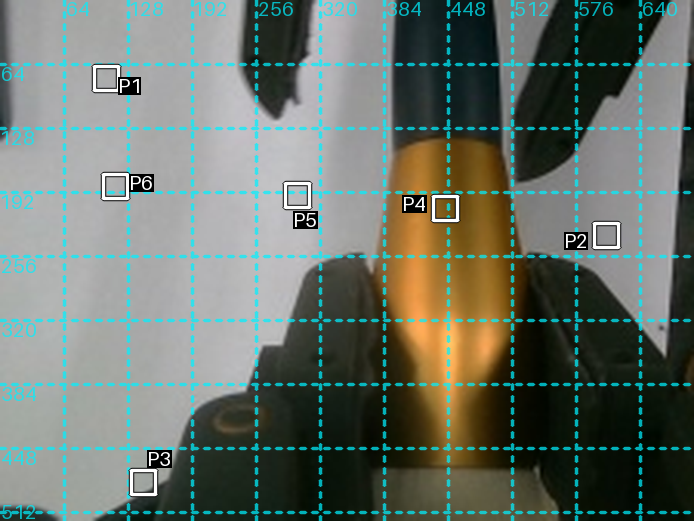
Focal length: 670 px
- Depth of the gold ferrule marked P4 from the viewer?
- Maybe 3.1 in.
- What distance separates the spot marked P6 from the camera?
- Roughly 7.4 in.
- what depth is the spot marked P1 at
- Around 7.7 in.
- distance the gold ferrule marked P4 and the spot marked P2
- Best guess: 5.7 in.
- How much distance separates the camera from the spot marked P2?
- About 8.1 in from the camera.
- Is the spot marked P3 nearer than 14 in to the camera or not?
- Yes
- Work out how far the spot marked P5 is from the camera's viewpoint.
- Its depth is about 7.7 in.
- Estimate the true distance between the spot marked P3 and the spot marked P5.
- Somewhere around 3.4 in.
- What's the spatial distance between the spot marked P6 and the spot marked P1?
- 1.3 in or so.
